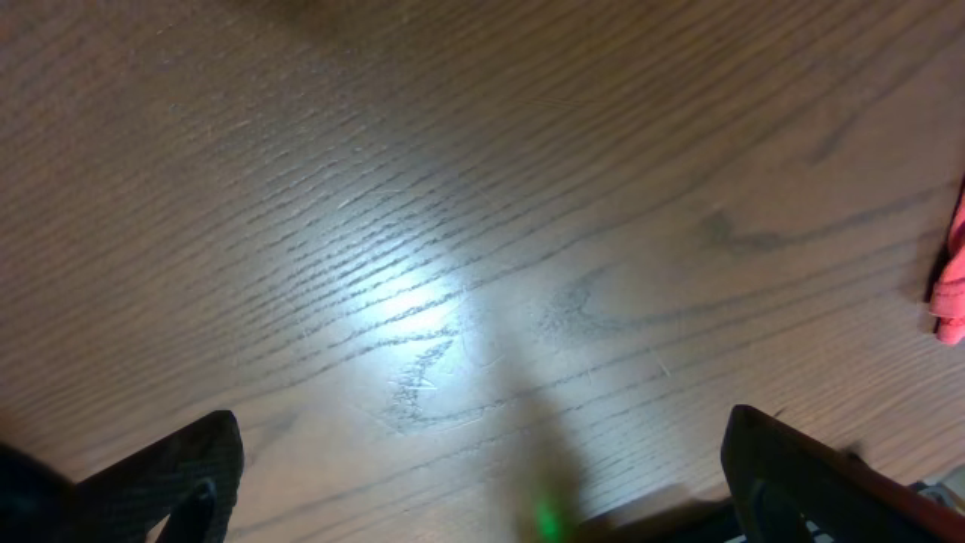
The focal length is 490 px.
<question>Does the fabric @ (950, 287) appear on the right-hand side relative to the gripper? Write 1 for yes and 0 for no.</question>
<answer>1</answer>
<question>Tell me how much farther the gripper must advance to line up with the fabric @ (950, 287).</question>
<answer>Roughly 0.14 meters.</answer>
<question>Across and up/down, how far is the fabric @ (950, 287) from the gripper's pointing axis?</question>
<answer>0.23 meters to the right, 0.04 meters down.</answer>
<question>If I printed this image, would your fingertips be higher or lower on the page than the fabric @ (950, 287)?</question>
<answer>Lower.</answer>
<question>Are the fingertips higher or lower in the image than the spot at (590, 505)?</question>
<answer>Higher.</answer>
